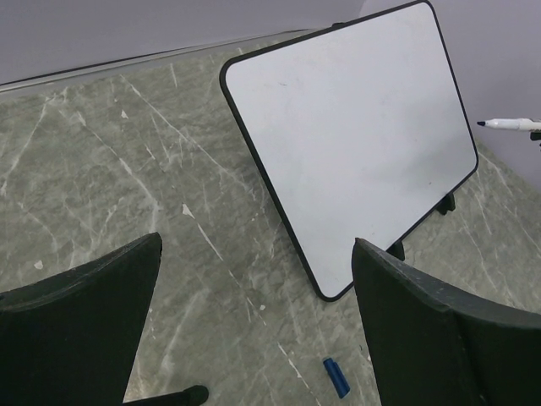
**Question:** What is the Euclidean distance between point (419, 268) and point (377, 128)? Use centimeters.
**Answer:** Roughly 21.2 cm.

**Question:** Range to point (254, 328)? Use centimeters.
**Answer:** Roughly 38.4 cm.

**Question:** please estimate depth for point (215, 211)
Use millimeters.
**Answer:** Roughly 456 mm.

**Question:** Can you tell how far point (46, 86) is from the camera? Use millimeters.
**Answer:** Roughly 507 mm.

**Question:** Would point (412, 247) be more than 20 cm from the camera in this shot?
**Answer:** Yes.

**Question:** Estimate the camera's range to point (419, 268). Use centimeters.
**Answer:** Roughly 48.0 cm.

